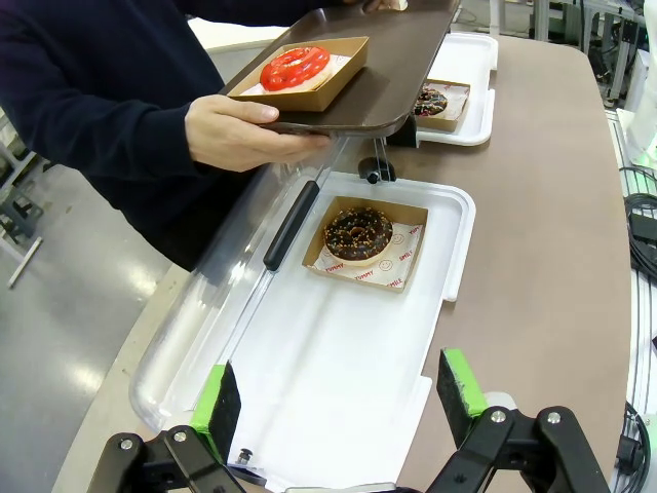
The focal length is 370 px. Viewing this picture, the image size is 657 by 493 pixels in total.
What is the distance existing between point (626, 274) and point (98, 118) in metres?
0.697

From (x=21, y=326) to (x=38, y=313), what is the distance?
0.213 m

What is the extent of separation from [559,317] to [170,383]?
17.38 inches

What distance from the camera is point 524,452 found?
0.084 meters

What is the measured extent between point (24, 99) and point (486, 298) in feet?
2.143

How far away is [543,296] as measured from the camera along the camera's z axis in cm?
41.9

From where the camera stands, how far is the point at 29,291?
2083mm

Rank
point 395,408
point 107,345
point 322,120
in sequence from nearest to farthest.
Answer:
point 322,120
point 395,408
point 107,345

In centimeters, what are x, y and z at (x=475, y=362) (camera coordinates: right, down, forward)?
(17.3, 12.9, 39.7)

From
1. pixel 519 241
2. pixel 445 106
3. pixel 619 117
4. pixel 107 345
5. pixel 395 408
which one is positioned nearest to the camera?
pixel 395 408

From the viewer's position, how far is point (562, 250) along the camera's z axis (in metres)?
0.447

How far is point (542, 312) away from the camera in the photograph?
1.338ft

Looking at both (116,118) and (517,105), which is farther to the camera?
(517,105)

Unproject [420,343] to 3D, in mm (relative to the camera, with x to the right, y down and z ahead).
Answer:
(108, 107, 415)

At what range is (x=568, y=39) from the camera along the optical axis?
1.837m

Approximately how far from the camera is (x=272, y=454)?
1.224 ft

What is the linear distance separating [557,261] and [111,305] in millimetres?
2070

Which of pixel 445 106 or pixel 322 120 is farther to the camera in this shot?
pixel 445 106

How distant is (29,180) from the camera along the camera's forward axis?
10.215 feet

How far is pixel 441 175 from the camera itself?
0.570 metres

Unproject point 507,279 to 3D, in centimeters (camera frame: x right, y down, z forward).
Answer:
(23.5, 3.7, 44.5)

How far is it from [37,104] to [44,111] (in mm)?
22

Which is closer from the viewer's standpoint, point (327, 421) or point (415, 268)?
point (327, 421)
